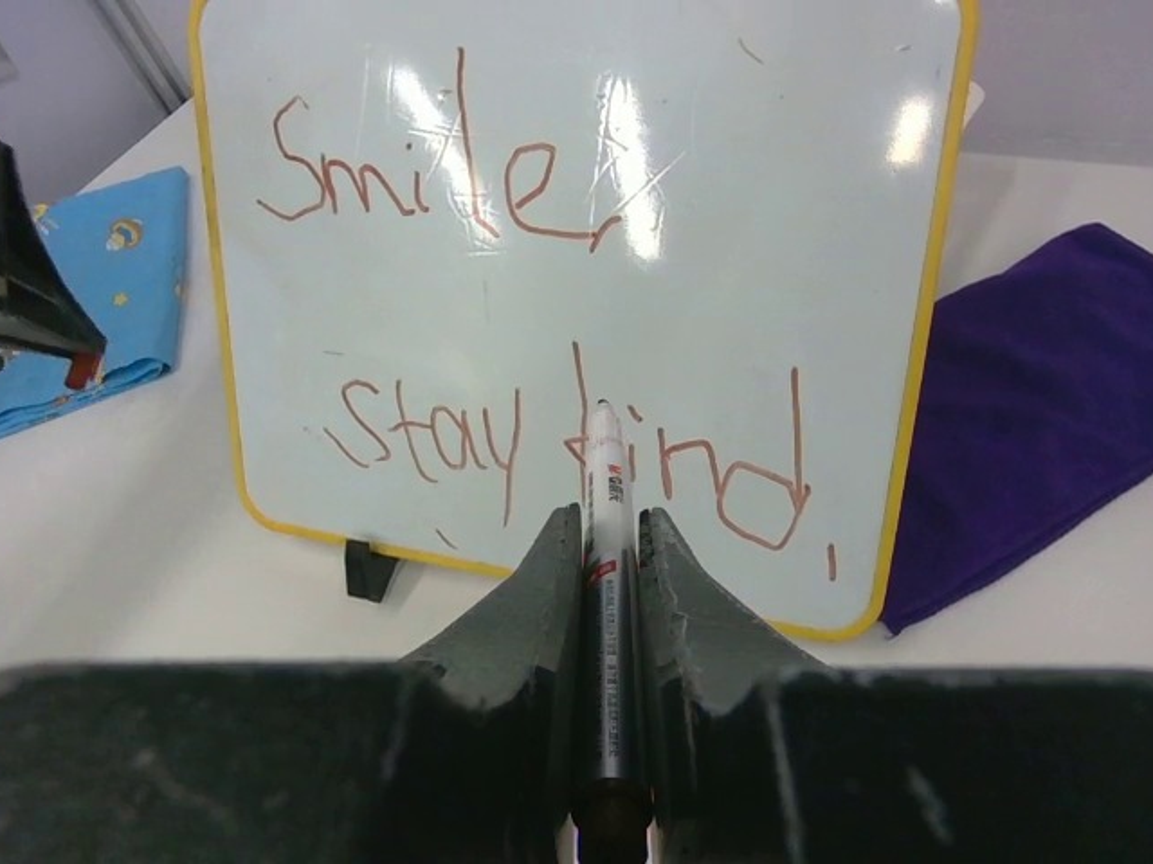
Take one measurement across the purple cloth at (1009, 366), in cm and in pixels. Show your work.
True size ≈ 14.8 cm
Opposite edges: (958, 292), (1104, 502)
Size in pixels = √((1104 - 958)² + (502 - 292)²) = 256 px
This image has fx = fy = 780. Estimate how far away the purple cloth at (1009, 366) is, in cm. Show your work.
Distance = focal length · true size / size in pixels = 780 · 14.8 / 256 = 45.1 cm
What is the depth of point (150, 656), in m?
0.43
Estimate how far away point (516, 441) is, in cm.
37.3
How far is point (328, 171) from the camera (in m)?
0.36
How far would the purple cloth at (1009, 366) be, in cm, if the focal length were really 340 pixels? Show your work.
Distance = focal length · true size / size in pixels = 340 · 14.8 / 256 = 19.7 cm
